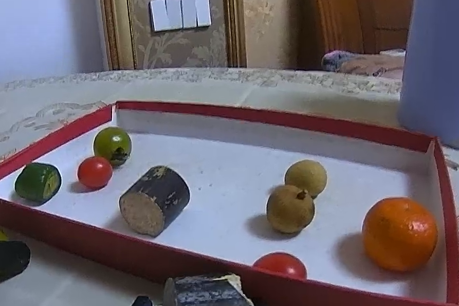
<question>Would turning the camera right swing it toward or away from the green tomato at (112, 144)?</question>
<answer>away from</answer>
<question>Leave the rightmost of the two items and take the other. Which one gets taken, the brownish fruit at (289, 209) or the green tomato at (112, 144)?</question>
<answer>the green tomato</answer>
